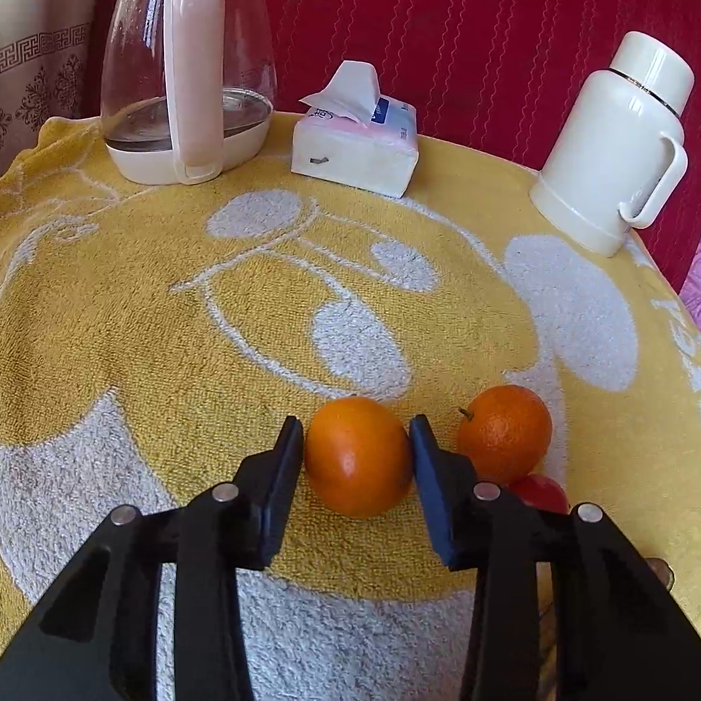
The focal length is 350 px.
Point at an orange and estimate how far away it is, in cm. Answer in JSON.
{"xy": [357, 461], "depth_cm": 9.9}
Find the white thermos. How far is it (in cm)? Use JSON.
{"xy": [611, 147], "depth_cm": 22.1}
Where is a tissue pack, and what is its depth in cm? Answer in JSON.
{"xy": [353, 147], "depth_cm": 22.6}
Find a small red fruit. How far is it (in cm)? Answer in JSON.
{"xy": [541, 492], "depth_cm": 10.9}
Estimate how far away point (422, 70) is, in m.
0.51
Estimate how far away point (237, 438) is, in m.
0.12
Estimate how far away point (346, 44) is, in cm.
47.6
